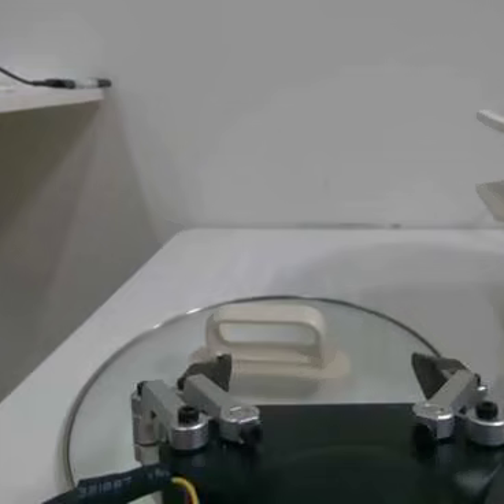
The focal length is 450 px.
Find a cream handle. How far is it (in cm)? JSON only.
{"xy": [258, 314], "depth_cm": 31.6}
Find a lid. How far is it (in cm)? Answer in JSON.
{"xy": [370, 341], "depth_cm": 39.3}
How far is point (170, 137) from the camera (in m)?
0.660
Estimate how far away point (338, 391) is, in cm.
33.9
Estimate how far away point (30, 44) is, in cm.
63.2
